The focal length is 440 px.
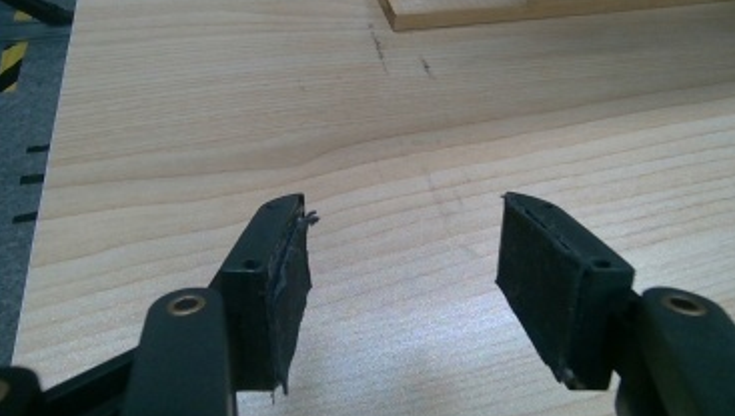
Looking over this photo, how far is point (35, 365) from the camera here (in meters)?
0.127

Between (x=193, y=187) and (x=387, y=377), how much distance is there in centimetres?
10.1

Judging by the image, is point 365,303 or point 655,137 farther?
point 655,137

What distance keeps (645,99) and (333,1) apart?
0.171 metres

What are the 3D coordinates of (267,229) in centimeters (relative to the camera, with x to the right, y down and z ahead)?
(-2.0, 0.4, 8.4)

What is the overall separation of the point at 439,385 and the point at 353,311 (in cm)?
3.5

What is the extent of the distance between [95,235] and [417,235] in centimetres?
11.7

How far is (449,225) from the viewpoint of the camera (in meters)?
0.167

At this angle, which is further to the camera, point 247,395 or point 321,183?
point 321,183

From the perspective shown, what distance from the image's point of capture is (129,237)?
0.153 m

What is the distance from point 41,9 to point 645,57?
1.351 meters

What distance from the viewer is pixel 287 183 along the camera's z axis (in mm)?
171

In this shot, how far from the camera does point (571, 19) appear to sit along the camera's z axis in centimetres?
25.1

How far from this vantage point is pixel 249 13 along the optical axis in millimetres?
229

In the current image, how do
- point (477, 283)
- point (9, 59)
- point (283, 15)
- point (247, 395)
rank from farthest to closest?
point (9, 59) > point (283, 15) > point (477, 283) > point (247, 395)

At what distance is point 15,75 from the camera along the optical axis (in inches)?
40.12

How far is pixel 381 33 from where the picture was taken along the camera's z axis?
229 millimetres

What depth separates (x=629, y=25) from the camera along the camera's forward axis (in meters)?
0.252

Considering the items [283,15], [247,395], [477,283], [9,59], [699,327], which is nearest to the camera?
[699,327]

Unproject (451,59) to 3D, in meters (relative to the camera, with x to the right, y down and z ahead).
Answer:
(0.043, -0.077, 0.222)

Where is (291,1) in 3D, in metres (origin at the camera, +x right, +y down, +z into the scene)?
(-0.043, -0.116, 0.238)

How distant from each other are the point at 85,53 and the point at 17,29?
4.151 feet
